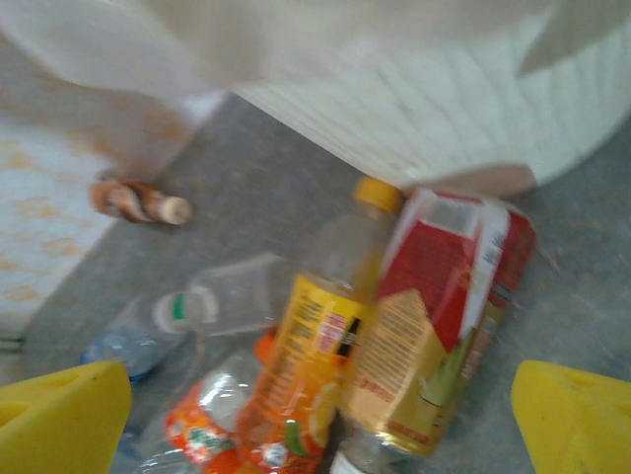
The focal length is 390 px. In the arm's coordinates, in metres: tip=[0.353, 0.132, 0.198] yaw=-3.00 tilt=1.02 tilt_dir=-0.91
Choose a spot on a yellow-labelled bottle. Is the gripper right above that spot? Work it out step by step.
Yellow-labelled bottle: pixel (320, 365)
Where the gripper would land: (511, 383)
Gap right in the image ~ -0.099 m
Gap up in the image ~ 0.011 m
Image right, in the arm's axes = (cos(yaw), sin(yaw)) = (cos(-3.00), sin(-3.00)) = (-0.990, -0.141)
Image up, in the arm's axes = (-sin(yaw), cos(yaw)) = (0.141, -0.990)
Move = gap right * image right + gap up * image up = -0.099 * (-0.990, -0.141) + 0.011 * (0.141, -0.990) = (0.100, 0.003) m
Goal = tip + move = (0.353, 0.132) + (0.100, 0.003) = (0.453, 0.135) m
Length of the move = sqrt(0.100**2 + 0.003**2) = 0.100 m
Lined up (within 0.02 m)? 0.100 >= 0.02, so no
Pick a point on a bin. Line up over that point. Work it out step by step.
Bin: pixel (444, 109)
Where the gripper would land: (511, 383)
Gap right in the image ~ 0.023 m (as if seen from straight overhead; perspective puts the point's pixel left of the landing spot)
Gap up in the image ~ 0.103 m
Image right, in the arm's axes = (cos(yaw), sin(yaw)) = (cos(-3.00), sin(-3.00)) = (-0.990, -0.141)
Image up, in the arm's axes = (-sin(yaw), cos(yaw)) = (0.141, -0.990)
Move = gap right * image right + gap up * image up = 0.023 * (-0.990, -0.141) + 0.103 * (0.141, -0.990) = (-0.008, -0.105) m
Goal = tip + move = (0.353, 0.132) + (-0.008, -0.105) = (0.345, 0.027) m
Length of the move = sqrt((-0.008)**2 + (-0.105)**2) = 0.105 m
Lined up to begin with (within 0.02 m)? 0.105 >= 0.02, so no
